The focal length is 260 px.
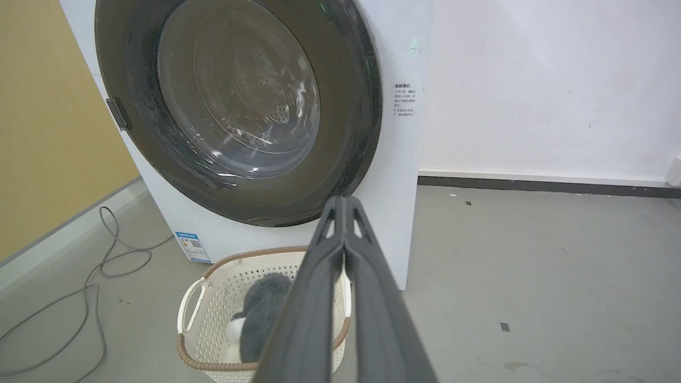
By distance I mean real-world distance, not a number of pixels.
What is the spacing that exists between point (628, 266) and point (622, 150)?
0.41 m

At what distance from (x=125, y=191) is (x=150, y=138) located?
0.84 meters

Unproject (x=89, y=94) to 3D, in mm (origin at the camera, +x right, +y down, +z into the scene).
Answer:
(-933, -356, 929)

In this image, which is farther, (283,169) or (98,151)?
(98,151)

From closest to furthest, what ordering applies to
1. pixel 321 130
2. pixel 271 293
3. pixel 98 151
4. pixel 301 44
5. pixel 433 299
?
pixel 301 44, pixel 321 130, pixel 271 293, pixel 433 299, pixel 98 151

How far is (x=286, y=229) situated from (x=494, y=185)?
0.81 m

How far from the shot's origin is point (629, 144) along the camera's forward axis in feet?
2.65

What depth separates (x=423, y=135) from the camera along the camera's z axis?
93.5 cm

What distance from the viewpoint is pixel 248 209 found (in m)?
0.54

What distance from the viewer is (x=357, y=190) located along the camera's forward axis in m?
0.49

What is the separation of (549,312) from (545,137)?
571 mm

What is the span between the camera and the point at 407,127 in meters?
0.41

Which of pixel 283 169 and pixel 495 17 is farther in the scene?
pixel 495 17

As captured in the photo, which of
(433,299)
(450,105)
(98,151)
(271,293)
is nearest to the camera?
(271,293)

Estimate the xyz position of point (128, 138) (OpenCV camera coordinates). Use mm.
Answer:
(-448, -111, 541)

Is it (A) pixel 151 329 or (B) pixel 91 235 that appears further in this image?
(B) pixel 91 235

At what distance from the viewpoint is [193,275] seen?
75.5cm

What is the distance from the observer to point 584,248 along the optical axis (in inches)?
28.31

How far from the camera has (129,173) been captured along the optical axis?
1106 millimetres

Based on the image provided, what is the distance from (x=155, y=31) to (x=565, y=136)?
113.4cm

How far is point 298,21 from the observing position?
34.2cm

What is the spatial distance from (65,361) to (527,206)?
1377mm

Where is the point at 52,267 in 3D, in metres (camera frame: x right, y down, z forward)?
(-0.968, 0.263, 0.828)
